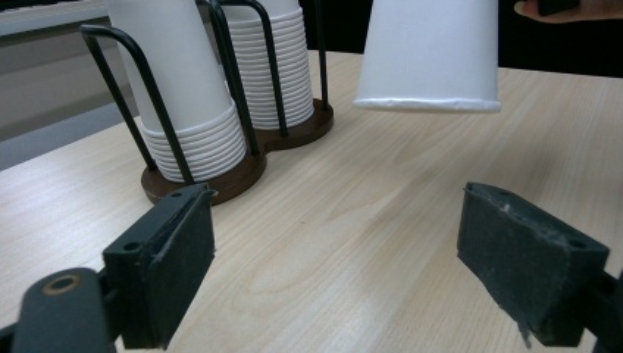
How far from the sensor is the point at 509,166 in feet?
0.813

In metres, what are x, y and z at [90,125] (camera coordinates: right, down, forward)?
(-1.154, -0.264, 1.657)

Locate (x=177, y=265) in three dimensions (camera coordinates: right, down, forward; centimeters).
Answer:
(-3.1, 2.1, 7.4)

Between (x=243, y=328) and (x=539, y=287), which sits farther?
(x=243, y=328)

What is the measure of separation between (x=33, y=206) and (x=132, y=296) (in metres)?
0.296

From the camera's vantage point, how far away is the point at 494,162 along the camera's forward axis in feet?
0.834

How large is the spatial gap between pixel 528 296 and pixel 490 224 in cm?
1.9

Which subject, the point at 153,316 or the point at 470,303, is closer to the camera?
the point at 153,316

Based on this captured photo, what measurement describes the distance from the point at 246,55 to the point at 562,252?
266 millimetres

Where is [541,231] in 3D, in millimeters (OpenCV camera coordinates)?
(49, 12, 67)

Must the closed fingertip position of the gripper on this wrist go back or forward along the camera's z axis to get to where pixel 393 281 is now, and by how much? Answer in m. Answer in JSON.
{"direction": "forward", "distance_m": 0.062}

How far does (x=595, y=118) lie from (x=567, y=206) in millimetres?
148

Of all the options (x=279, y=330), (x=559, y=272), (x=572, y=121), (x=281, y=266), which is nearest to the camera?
(x=559, y=272)

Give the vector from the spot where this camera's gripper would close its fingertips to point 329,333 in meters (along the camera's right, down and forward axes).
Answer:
(-0.001, 0.070, 0.043)

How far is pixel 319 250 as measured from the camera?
7.82 inches

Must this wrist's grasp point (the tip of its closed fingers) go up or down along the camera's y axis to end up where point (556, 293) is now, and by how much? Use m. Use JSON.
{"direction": "down", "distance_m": 0.017}

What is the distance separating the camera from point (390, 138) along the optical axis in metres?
0.300

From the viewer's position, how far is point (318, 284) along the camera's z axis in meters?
0.179

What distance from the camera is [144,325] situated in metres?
0.065

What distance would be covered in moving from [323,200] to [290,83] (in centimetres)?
12.2

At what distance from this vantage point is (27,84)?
1255 millimetres

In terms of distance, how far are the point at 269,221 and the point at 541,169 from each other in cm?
20.9

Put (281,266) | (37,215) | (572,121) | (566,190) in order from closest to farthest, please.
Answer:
(281,266) → (566,190) → (37,215) → (572,121)

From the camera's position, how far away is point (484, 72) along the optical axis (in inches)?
5.77

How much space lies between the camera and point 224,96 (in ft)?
0.801

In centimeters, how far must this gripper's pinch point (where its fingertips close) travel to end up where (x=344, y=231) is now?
10.2

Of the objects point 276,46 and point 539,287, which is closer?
point 539,287
